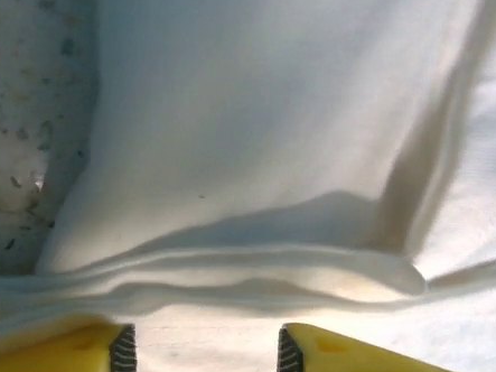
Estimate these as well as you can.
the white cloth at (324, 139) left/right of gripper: right
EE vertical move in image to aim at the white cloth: up
